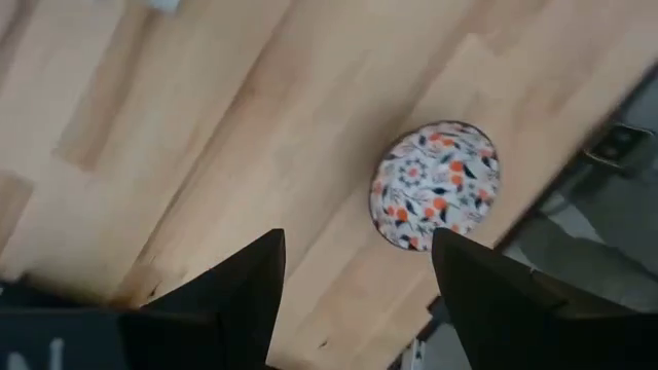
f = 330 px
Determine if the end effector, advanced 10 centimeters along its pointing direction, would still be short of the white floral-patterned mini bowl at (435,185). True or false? True.
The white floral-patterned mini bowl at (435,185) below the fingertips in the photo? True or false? False.
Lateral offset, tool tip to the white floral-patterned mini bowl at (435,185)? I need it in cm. 9.2 to the right
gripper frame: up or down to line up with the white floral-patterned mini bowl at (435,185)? down
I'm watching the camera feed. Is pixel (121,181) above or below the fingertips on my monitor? Above.
